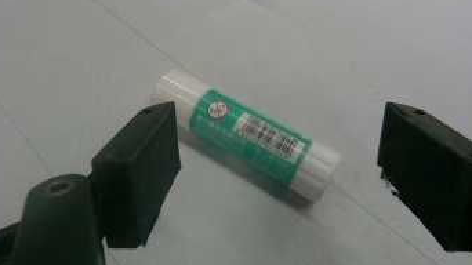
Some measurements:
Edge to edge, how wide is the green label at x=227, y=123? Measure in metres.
Looks like 0.023 m.
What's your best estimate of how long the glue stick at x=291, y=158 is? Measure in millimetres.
Looks like 95 mm.
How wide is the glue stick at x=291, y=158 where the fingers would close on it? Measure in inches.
My estimate is 0.9 in.
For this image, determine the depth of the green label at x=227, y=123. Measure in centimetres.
Approximately 14.2 cm.
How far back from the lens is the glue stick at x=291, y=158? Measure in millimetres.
About 133 mm from the camera.
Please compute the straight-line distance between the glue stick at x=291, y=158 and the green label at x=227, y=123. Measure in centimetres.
It's about 3.4 cm.
